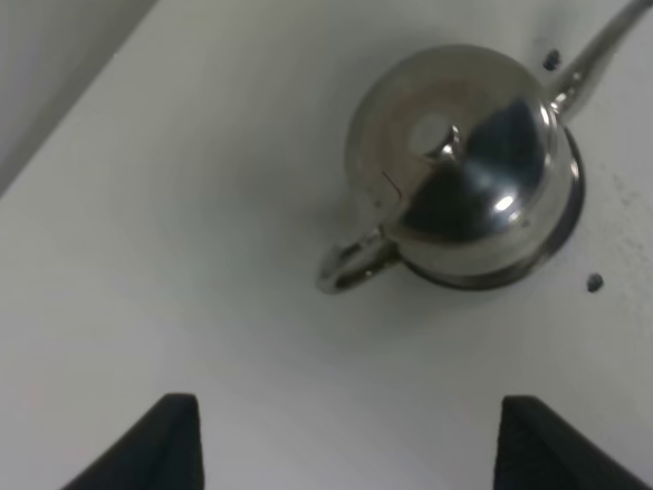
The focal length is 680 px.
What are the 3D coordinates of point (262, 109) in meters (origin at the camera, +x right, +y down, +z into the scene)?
(-0.034, -0.072, 0.363)

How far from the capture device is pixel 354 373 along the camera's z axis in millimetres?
330

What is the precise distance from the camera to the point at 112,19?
417 mm

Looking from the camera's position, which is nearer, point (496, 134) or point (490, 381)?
point (496, 134)

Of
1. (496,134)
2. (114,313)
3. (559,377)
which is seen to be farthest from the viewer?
(114,313)

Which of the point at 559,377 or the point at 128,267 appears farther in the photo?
the point at 128,267

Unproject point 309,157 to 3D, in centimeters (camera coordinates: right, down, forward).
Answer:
(-0.9, -4.5, 35.0)

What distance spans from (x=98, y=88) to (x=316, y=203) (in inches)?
6.18

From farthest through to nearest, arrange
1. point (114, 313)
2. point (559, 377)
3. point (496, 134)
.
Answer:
point (114, 313) > point (559, 377) > point (496, 134)

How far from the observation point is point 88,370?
382mm

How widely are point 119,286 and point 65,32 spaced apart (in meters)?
0.158

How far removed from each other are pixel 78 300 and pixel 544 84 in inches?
10.78

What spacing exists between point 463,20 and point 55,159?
9.71 inches

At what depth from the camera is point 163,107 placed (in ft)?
1.263

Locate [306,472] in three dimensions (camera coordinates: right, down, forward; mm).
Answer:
(-10, 111, 332)

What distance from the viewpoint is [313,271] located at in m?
0.343

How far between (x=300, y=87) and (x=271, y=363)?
14.4cm

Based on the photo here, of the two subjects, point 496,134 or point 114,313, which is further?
point 114,313

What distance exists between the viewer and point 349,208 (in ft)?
1.114

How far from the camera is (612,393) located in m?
0.290

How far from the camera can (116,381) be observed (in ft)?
1.231

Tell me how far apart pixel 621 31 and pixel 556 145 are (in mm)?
102

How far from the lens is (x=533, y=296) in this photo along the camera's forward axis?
0.305m
